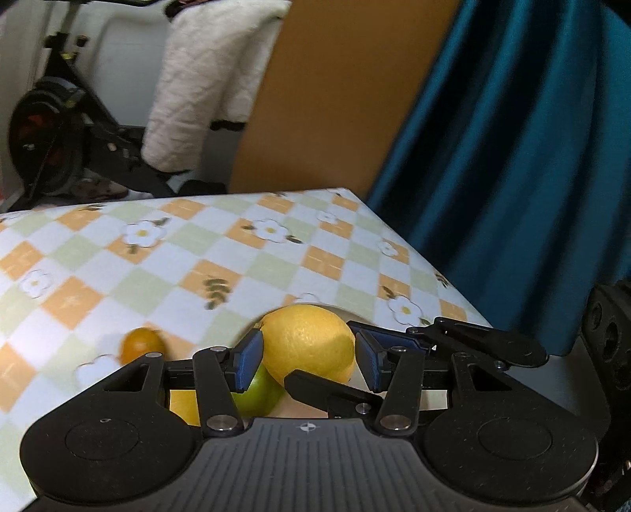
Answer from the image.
Question: How far from the camera would you say the wooden panel at pixel (335, 99) is?
Answer: The camera is 528mm from the wooden panel at pixel (335, 99).

Question: What's the distance to the large yellow lemon at pixel (310, 343) from the camera position?
Answer: Close to 151mm.

Question: I need the actual distance from the white quilted cloth at pixel (205, 79) to the large yellow lemon at pixel (310, 343), not the on-screen one.
Answer: I'd say 679mm.

Question: What's the range from the camera to the white quilted cloth at pixel (205, 79)?
Answer: The white quilted cloth at pixel (205, 79) sits about 562mm away.

Question: Give an estimate of the distance between the spot at pixel (243, 89) and the wooden panel at pixel (335, 99).
Answer: Around 276mm, point to point.

